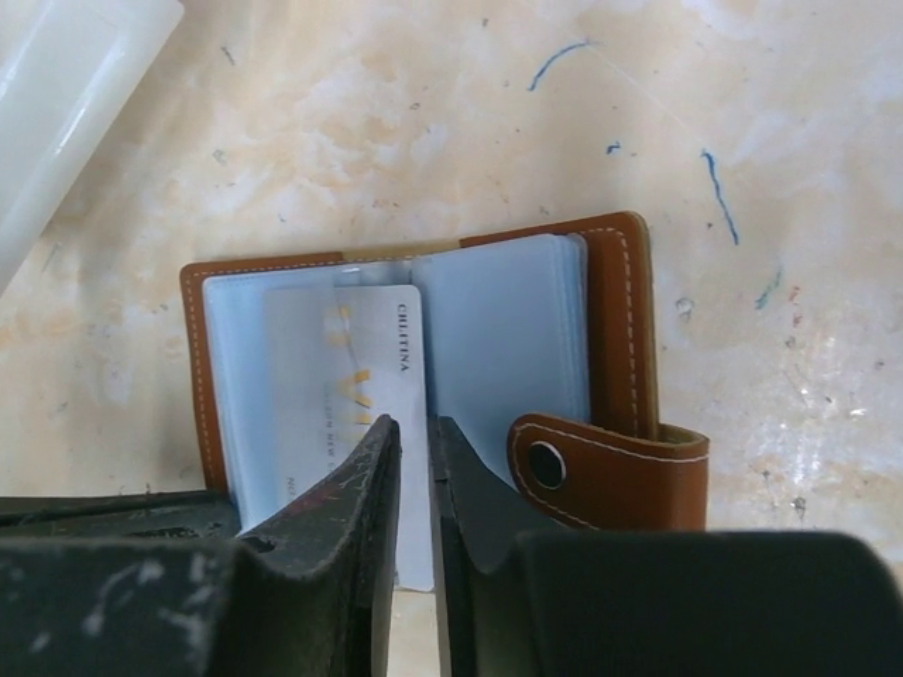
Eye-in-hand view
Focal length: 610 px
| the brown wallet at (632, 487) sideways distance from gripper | right by 4.2 cm |
